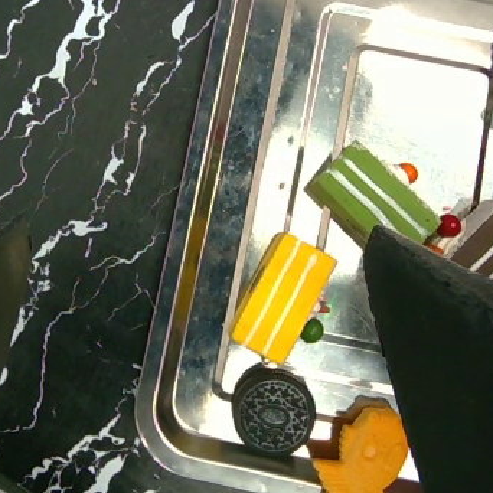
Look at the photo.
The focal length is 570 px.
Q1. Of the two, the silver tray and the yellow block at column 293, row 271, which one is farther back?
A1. the silver tray

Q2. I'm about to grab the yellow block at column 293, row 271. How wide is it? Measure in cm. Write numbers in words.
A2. three centimetres

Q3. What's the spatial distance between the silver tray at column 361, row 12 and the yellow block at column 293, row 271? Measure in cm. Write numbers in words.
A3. seventeen centimetres

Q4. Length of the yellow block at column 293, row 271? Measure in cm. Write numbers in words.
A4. six centimetres

